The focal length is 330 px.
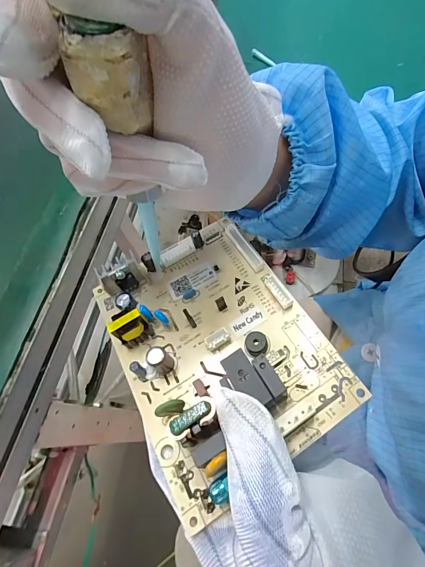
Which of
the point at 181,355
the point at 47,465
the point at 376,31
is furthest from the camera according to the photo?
the point at 376,31

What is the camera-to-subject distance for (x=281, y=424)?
0.523ft

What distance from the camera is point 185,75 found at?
106 millimetres

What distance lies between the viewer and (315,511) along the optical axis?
0.14 m

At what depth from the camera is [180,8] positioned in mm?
87

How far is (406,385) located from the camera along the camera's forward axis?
7.96 inches

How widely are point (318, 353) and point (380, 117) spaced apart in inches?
7.26

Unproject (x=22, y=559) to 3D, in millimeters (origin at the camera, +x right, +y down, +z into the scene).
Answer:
(-175, 254, 359)

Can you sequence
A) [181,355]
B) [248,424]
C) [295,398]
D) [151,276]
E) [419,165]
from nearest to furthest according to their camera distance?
[248,424] → [295,398] → [181,355] → [151,276] → [419,165]

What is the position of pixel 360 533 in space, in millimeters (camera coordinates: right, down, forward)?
(60, 98, 136)

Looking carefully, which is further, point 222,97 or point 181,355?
point 181,355

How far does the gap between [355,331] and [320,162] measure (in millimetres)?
299

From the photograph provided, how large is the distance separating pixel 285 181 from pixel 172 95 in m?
0.08

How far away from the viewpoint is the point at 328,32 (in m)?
0.73

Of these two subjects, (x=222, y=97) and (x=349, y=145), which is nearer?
(x=222, y=97)

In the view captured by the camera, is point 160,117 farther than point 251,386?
No

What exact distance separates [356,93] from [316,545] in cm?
107.8

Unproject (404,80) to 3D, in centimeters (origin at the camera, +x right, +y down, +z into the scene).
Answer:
(57.0, -60.6, 86.5)

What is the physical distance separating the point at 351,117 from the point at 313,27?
766mm

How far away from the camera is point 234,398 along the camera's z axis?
5.74 inches

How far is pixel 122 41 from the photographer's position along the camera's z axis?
0.09 meters

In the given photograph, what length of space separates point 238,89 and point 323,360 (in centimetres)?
13.4

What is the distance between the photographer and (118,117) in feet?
0.37
